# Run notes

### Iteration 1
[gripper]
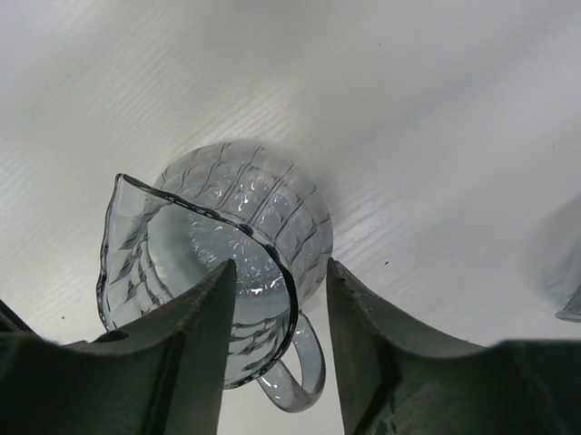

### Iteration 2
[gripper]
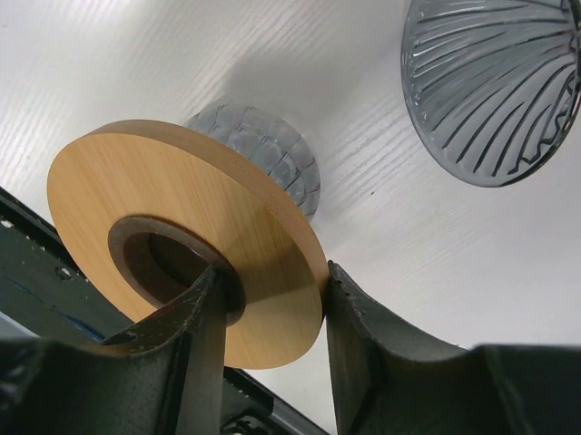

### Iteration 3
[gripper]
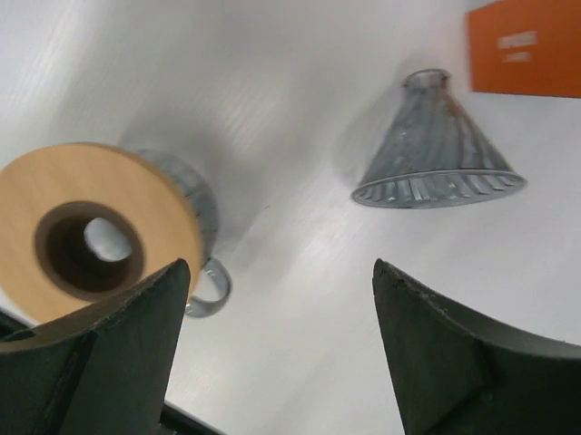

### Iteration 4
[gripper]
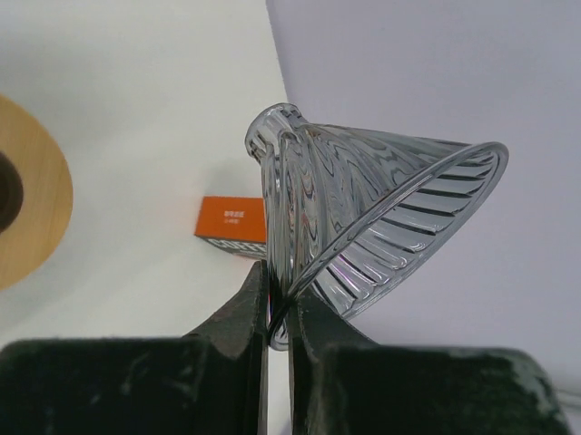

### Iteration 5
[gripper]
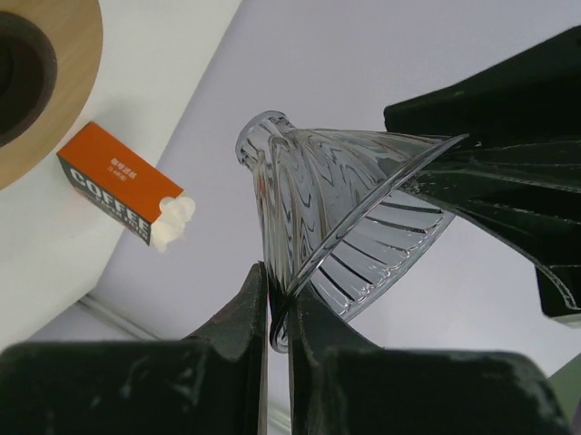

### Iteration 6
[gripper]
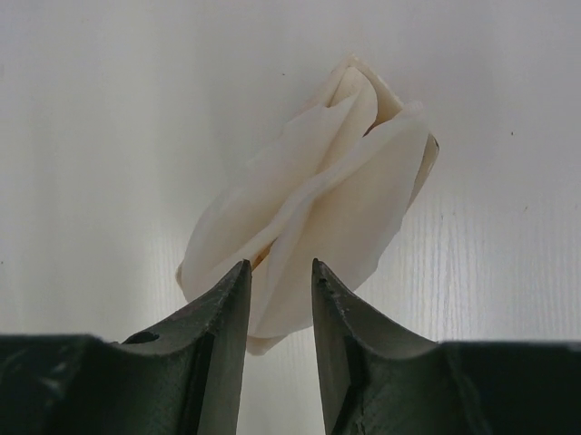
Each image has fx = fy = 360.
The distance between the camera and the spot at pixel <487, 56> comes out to 0.255 metres.
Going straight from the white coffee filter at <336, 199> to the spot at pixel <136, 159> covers 0.218 metres.
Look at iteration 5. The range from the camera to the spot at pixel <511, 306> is 0.671 metres.
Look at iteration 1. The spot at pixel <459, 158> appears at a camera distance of 0.201 metres.
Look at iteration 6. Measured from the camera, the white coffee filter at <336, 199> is 0.161 metres away.
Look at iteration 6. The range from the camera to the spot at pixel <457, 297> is 0.277 metres.
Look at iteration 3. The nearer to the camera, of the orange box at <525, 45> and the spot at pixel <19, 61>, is the orange box at <525, 45>.
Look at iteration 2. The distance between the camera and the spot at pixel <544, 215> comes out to 0.248 metres.
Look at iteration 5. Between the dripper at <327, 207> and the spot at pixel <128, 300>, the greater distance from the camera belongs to the spot at pixel <128, 300>.
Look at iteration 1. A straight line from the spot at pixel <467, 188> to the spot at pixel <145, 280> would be 0.184 metres long.
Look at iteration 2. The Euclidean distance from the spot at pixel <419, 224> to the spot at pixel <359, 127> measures 0.087 metres.
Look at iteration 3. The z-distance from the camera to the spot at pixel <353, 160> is 0.284 metres.
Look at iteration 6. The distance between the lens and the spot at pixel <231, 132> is 0.292 metres.
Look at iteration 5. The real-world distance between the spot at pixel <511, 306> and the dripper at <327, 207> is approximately 0.710 metres.
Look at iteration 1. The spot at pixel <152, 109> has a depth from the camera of 0.203 metres.
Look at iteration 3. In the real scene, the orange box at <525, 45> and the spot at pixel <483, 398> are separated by 0.203 metres, point to point.
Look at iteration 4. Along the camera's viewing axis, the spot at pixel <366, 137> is 0.128 metres out.
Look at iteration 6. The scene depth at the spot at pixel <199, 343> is 0.069 metres.
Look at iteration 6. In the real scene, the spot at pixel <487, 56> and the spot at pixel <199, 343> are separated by 0.285 metres, point to point.
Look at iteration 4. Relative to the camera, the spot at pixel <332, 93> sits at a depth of 0.605 metres.
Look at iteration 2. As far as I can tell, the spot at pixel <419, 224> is 0.264 metres from the camera.
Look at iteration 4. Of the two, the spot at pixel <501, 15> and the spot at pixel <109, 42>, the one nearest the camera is the spot at pixel <109, 42>.
